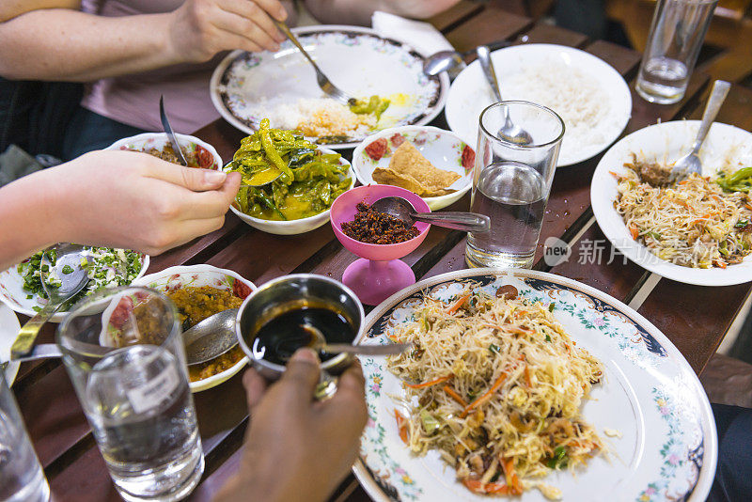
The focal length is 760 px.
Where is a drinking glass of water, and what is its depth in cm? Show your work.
Pixel: (512, 182)
Opposite edges: (497, 265), (525, 101)
Span in the image = √((525 - 497)² + (265 - 101)²) = 166 px
Real span ≈ 14.5 cm
Depth = focal length × real span / span in the image = 760 × 14.5 / 166 = 66.4 cm
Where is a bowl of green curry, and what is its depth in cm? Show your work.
Pixel: (287, 181)
Opposite edges: (225, 169), (352, 187)
Span in the image = √((352 - 225)² + (187 - 169)²) = 128 px
Real span ≈ 12.0 cm
Depth = focal length × real span / span in the image = 760 × 12.0 / 128 = 71.2 cm
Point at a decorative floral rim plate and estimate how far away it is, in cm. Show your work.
Pixel: (343, 70)
Opposite edges: (211, 79), (446, 77)
Span in the image = √((446 - 211)² + (79 - 77)²) = 235 px
Real span ≈ 28.6 cm
Depth = focal length × real span / span in the image = 760 × 28.6 / 235 = 92.5 cm
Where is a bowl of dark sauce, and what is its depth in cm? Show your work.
Pixel: (290, 320)
Opposite edges: (237, 334), (362, 307)
Span in the image = √((362 - 237)² + (334 - 307)²) = 128 px
Real span ≈ 8.9 cm
Depth = focal length × real span / span in the image = 760 × 8.9 / 128 = 52.8 cm
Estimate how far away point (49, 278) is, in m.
0.652
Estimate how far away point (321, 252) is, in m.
0.712
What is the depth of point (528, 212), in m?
0.655
